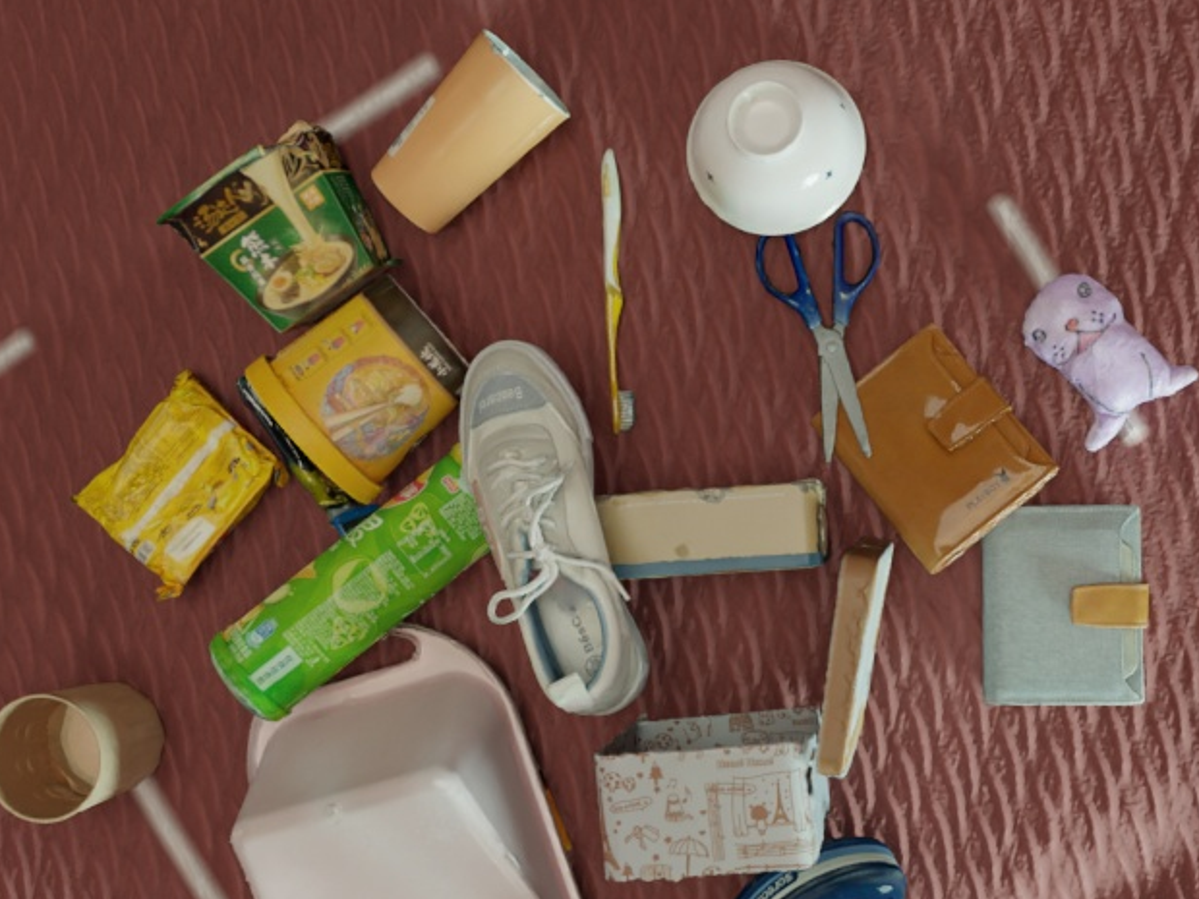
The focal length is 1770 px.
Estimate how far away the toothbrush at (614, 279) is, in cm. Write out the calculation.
Opposite edges: (608, 150), (623, 432)
Actual size across the line of sight ~ 19.0 cm
Apparent size = sqrt((623 - 608)**2 + (432 - 150)**2) = 282 px
Depth = focal length * actual size / apparent size = 1770 * 19.0 / 282 = 119.3 cm
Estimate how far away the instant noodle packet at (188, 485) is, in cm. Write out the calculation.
Opposite edges: (235, 419), (124, 549)
Actual size across the line of sight ~ 11.8 cm
Apparent size = sqrt((235 - 124)**2 + (549 - 419)**2) = 171 px
Depth = focal length * actual size / apparent size = 1770 * 11.8 / 171 = 122.1 cm
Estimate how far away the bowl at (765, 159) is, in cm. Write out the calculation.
Opposite edges: (685, 148), (867, 148)
Actual size across the line of sight ~ 11.8 cm
Apparent size = 867 - 685 = 182 px
Depth = focal length * actual size / apparent size = 1770 * 11.8 / 182 = 114.8 cm
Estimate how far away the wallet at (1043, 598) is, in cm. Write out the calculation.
Opposite edges: (1063, 505), (1063, 706)
Actual size across the line of sight ~ 13.0 cm
Apparent size = 706 - 505 = 201 px
Depth = focal length * actual size / apparent size = 1770 * 13.0 / 201 = 114.5 cm
